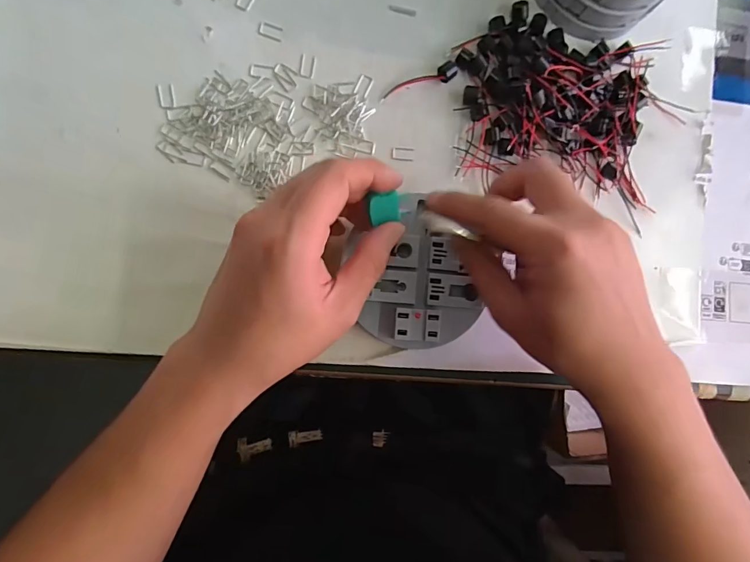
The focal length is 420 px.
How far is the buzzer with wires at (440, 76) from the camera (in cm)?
29.0
